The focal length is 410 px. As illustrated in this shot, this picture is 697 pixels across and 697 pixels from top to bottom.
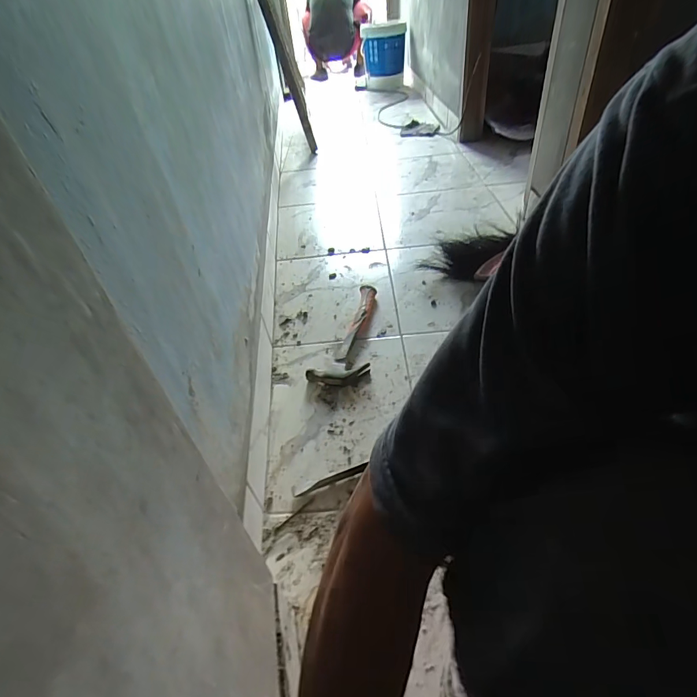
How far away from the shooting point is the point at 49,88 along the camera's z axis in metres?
0.267

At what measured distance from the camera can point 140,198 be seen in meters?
0.380

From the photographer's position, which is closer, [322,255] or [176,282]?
[176,282]

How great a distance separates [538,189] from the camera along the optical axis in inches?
46.39

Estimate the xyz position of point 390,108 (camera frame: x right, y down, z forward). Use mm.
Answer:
(263, -1481, 2559)

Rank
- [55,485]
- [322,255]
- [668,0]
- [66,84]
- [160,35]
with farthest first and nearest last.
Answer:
[322,255] > [668,0] > [160,35] > [66,84] > [55,485]

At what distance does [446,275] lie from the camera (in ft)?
3.458

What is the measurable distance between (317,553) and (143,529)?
1.446 feet

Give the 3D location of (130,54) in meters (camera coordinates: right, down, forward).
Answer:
(-0.221, -0.299, 0.420)

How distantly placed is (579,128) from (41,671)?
1138 mm

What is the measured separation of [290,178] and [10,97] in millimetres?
1686

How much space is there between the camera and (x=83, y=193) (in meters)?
0.284

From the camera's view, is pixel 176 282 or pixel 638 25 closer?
pixel 176 282

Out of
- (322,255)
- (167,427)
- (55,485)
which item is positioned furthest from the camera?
(322,255)

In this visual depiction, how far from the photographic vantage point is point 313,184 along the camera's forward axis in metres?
1.734

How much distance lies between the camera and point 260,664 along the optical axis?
0.344 m

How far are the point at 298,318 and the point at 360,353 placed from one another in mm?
207

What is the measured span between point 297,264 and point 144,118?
2.543ft

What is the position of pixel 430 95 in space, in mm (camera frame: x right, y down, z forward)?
(443, -1369, 2241)

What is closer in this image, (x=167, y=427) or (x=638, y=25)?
(x=167, y=427)

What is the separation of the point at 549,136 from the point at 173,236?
1.047 m

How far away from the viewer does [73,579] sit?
0.144m

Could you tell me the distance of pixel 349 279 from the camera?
111.2 cm
